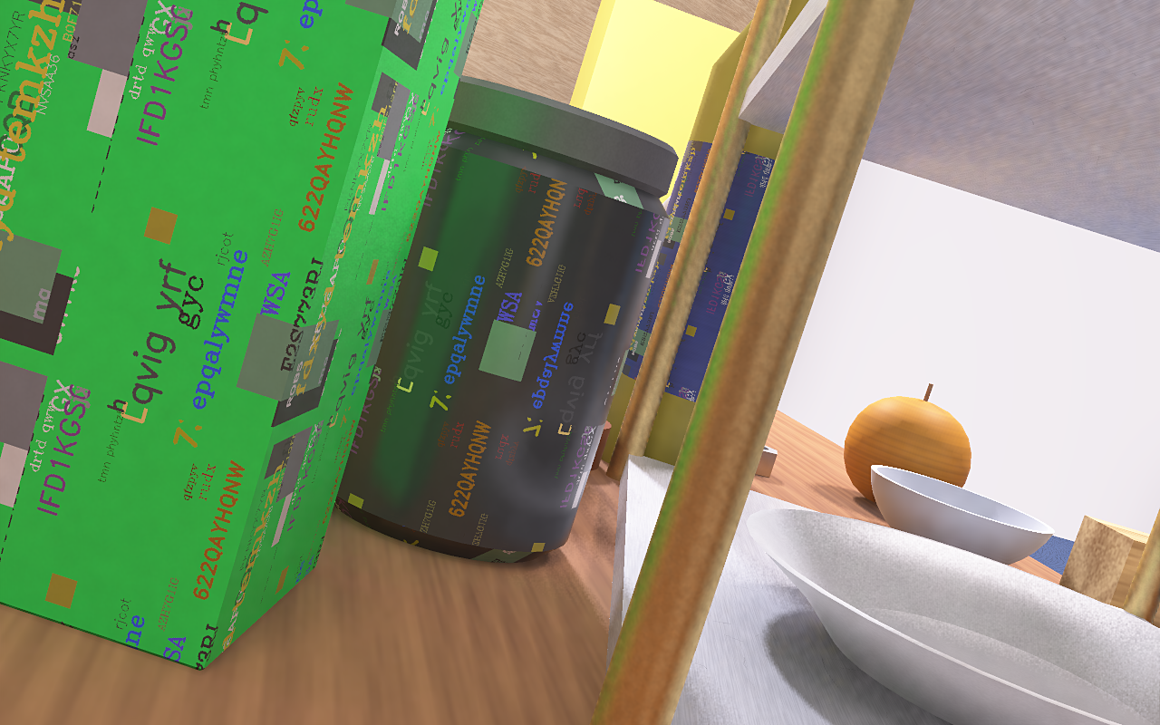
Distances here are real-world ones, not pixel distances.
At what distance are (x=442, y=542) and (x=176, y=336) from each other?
13.1 centimetres

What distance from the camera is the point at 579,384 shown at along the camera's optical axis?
1.080ft

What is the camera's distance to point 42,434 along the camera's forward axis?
21.3 cm

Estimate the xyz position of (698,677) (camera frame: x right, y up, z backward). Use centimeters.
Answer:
(2.6, -6.9, -25.7)

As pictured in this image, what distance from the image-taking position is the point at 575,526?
40.6 centimetres

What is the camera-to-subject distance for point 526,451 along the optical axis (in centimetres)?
32.5

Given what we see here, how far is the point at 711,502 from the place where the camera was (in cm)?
19.0

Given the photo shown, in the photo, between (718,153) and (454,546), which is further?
(718,153)

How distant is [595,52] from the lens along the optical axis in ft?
8.094

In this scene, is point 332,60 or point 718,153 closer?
point 332,60

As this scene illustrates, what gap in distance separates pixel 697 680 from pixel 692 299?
0.859 ft

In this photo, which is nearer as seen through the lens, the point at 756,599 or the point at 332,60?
the point at 332,60

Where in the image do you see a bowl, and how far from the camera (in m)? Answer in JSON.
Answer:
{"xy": [953, 520], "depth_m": 0.535}

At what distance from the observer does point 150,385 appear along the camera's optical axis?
0.692ft

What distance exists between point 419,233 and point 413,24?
109 mm

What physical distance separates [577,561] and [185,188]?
19.4 centimetres

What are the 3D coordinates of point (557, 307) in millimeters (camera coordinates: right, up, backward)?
(-6, 15, -318)

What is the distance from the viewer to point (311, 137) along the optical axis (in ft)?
0.672
